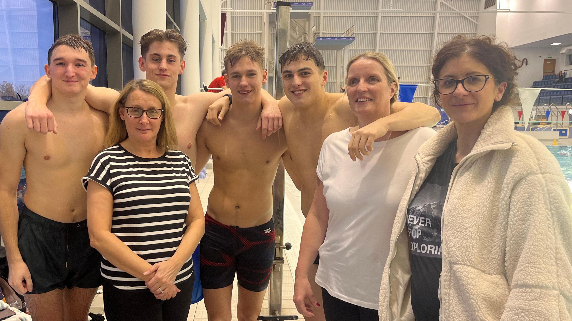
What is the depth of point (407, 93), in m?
5.613
